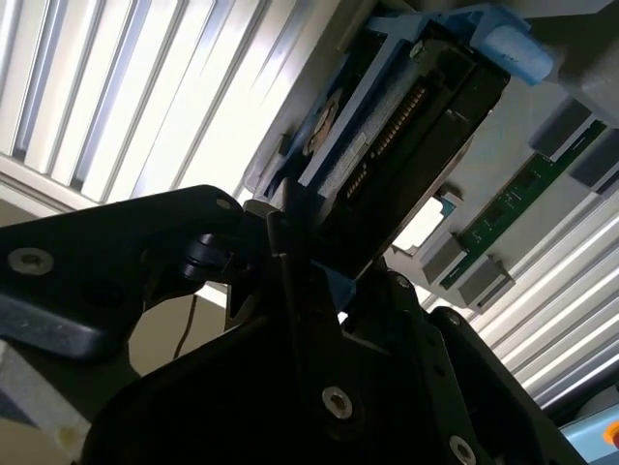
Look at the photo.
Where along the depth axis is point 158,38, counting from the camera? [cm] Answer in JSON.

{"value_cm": 22.3}

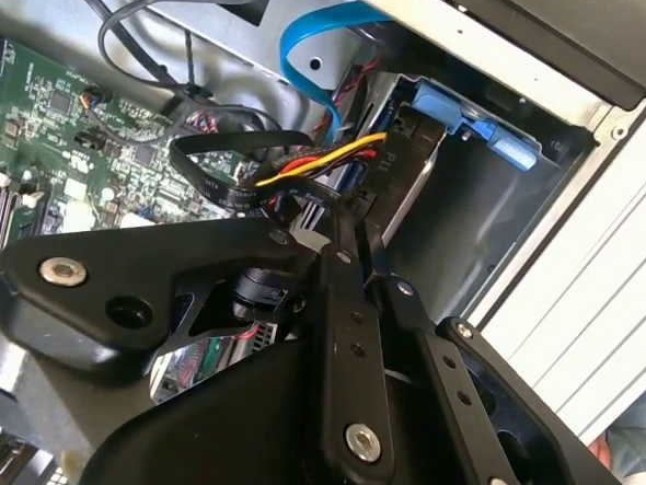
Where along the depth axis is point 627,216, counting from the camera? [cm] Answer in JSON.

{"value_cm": 33.3}

